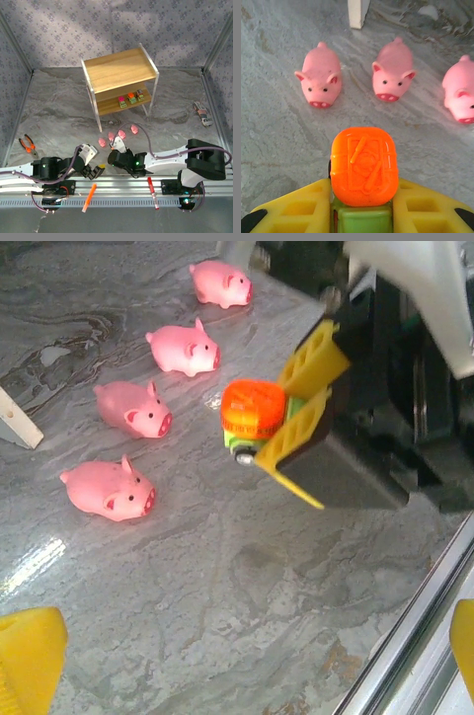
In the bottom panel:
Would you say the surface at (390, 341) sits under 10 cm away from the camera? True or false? false
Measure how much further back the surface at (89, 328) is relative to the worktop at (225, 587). 9.2 cm
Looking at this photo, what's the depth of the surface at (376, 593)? 20.6 cm
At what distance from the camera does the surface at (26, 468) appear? 24.6 cm
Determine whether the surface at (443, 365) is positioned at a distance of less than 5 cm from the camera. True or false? false
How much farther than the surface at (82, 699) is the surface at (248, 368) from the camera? 9.3 cm
